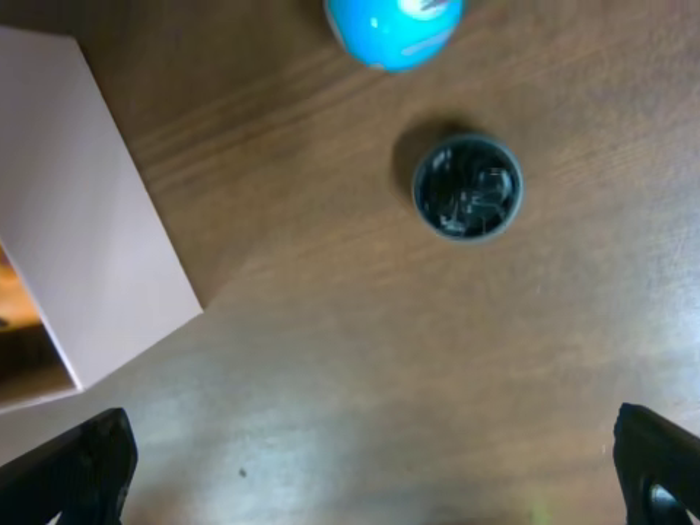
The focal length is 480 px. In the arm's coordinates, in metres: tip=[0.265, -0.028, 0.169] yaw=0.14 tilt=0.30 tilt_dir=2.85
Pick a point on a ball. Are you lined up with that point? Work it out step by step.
Ball: at (393, 26)
Spot straight below the gripper: (448, 238)
Offset right in the image: about -0.024 m
Offset up in the image: about 0.095 m
Image right, in the arm's axes = (cos(yaw), sin(yaw)) = (cos(0.14), sin(0.14)) = (0.990, 0.140)
Image up, in the arm's axes = (-sin(yaw), cos(yaw)) = (-0.140, 0.990)
Move = offset right * image right + offset up * image up = -0.024 * (0.990, 0.140) + 0.095 * (-0.140, 0.990) = (-0.037, 0.091) m
Target = tip + move = (0.265, -0.028) + (-0.037, 0.091) = (0.228, 0.063) m
Distance to move = sqrt((-0.037)^2 + 0.091^2) = 0.098 m
Lined up (within 0.02 m)? 0.098 >= 0.02, so no
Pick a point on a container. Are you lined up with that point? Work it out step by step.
Container: at (60, 204)
Spot straight below the gripper: (448, 238)
Offset right in the image: about -0.199 m
Offset up in the image: about 0.016 m
Image right, in the arm's axes = (cos(yaw), sin(yaw)) = (cos(0.14), sin(0.14)) = (0.990, 0.140)
Image up, in the arm's axes = (-sin(yaw), cos(yaw)) = (-0.140, 0.990)
Move = offset right * image right + offset up * image up = -0.199 * (0.990, 0.140) + 0.016 * (-0.140, 0.990) = (-0.199, -0.012) m
Target = tip + move = (0.265, -0.028) + (-0.199, -0.012) = (0.066, -0.040) m
Distance to move = sqrt((-0.199)^2 + (-0.012)^2) = 0.199 m
Lined up (within 0.02 m)? 0.199 >= 0.02, so no
